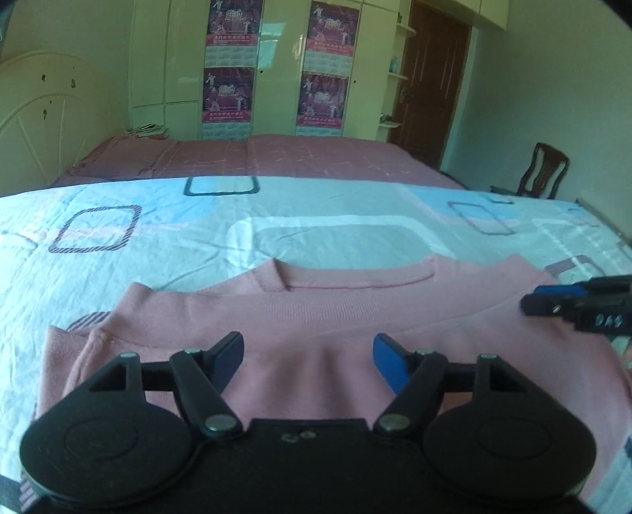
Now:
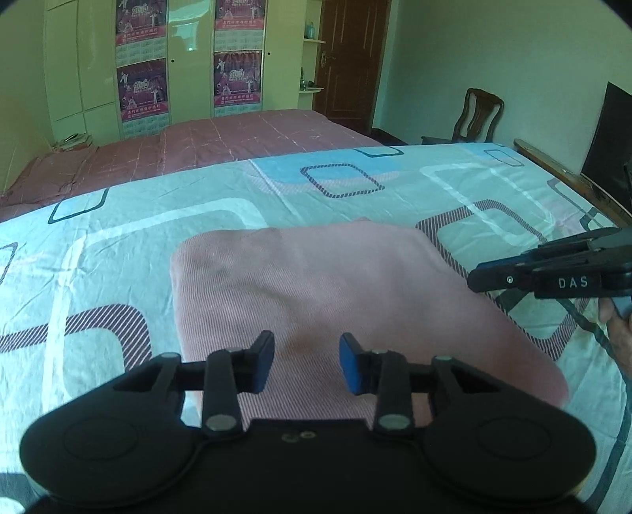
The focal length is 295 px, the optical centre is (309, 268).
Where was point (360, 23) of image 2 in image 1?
[439, 64]
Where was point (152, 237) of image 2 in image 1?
[342, 237]
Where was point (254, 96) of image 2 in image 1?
[336, 121]
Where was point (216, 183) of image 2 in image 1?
[380, 199]
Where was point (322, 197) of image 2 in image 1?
[477, 233]
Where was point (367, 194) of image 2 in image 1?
[505, 236]
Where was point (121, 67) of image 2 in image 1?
[209, 68]
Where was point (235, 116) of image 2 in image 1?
[322, 138]
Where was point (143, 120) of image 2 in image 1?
[224, 125]
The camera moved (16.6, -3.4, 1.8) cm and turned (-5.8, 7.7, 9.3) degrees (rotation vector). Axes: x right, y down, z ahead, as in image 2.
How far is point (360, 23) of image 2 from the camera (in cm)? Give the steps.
In image 1: (439, 64)
Lens distortion: too large to triangulate
Depth ~ 232.3 cm
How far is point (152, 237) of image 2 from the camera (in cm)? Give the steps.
In image 1: (342, 237)
Lens distortion: too large to triangulate
Depth ~ 30.6 cm
